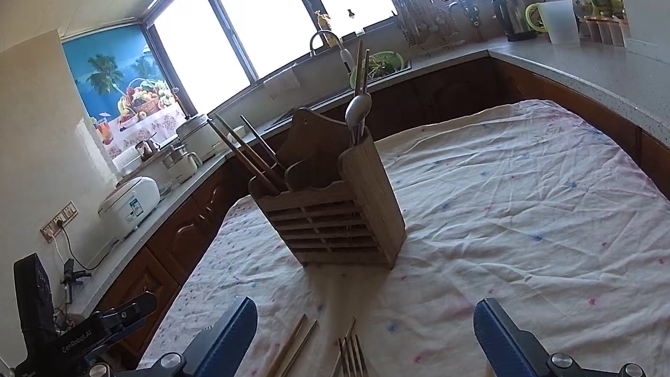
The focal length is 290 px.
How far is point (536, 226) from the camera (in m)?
0.273
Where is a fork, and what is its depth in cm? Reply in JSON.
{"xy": [353, 361], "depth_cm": 24.3}
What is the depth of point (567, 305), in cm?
19.0
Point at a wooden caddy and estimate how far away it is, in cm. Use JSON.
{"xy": [337, 212], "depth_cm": 30.0}
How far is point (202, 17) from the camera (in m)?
1.631
